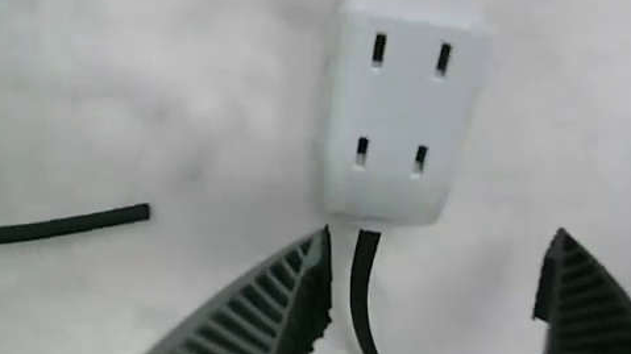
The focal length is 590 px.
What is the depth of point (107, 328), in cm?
16.9
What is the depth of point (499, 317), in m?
0.168
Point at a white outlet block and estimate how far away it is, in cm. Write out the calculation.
Position in the image: (406, 74)
Edges: (328, 102), (464, 130)
Span in the image = √((464 - 328)² + (130 - 102)²) = 139 px
Actual span ≈ 3.1 cm
Distance = focal length × actual span / span in the image = 590 × 3.1 / 139 = 13.2 cm
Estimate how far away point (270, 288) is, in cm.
10.6
